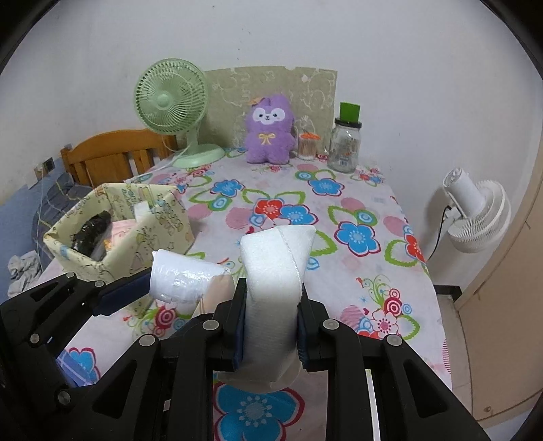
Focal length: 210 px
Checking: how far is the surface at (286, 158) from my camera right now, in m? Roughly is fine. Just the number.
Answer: 0.55
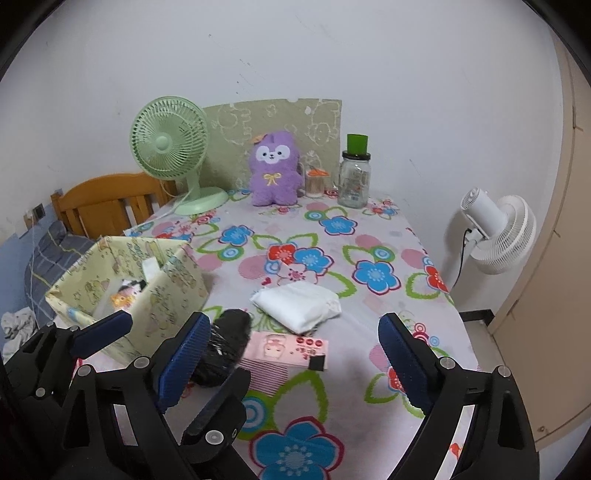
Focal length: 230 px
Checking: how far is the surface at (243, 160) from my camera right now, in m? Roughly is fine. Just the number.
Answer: 0.66
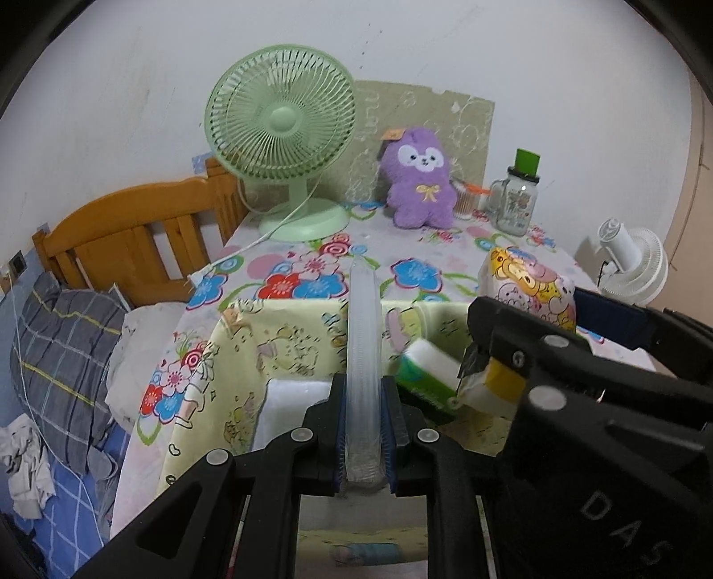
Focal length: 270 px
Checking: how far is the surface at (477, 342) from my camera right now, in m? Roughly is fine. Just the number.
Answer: 0.10
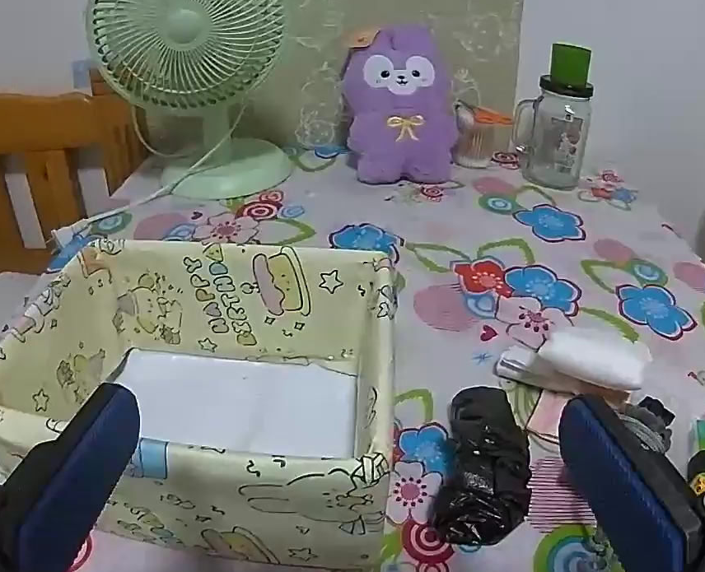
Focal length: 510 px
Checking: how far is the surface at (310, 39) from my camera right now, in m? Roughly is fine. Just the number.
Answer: 0.65
